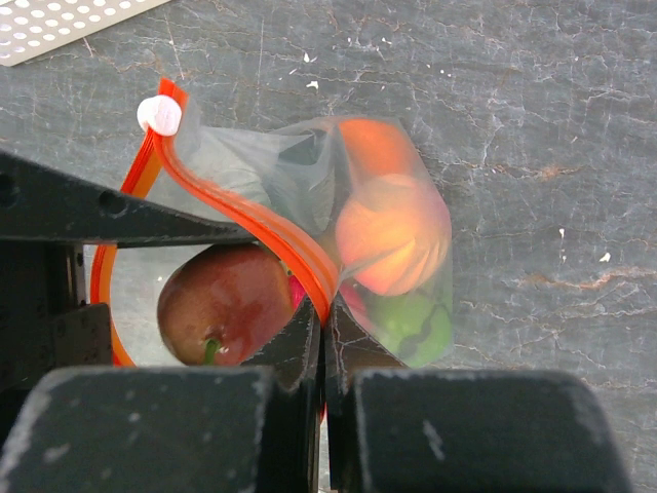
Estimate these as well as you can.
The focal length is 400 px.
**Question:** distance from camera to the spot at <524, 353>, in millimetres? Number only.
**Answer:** 376

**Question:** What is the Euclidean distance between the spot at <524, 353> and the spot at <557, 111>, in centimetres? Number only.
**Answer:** 22.7

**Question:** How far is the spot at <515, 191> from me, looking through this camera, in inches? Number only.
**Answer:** 14.5

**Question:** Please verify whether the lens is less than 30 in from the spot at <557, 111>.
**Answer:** yes

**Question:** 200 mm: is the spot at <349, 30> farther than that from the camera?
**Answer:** yes

